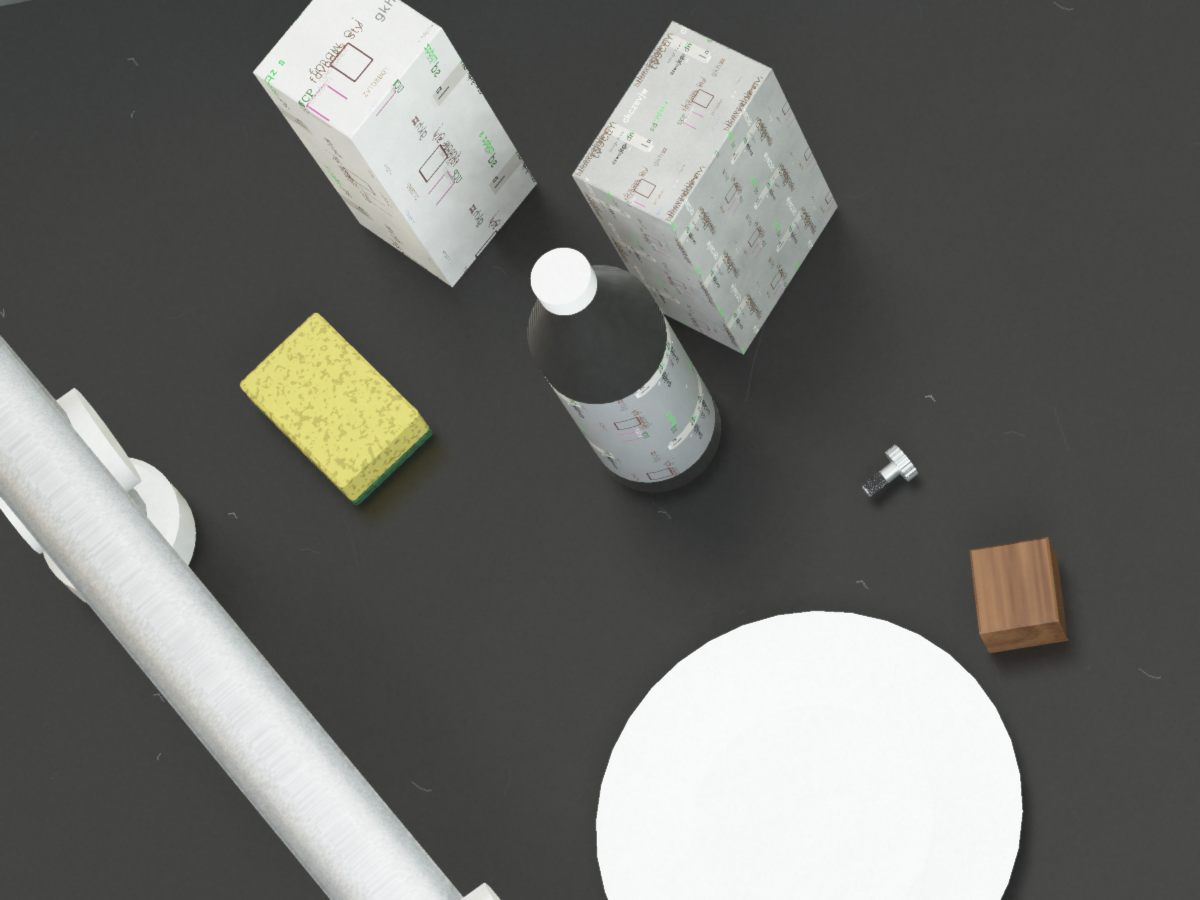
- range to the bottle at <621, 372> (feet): 7.5
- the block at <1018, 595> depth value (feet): 7.6
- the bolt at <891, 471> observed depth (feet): 7.8
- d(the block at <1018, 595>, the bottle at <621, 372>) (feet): 0.8
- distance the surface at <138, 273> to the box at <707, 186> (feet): 1.3
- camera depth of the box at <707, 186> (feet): 7.6
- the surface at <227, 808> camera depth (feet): 7.9
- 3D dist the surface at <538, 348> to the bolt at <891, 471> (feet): 0.7
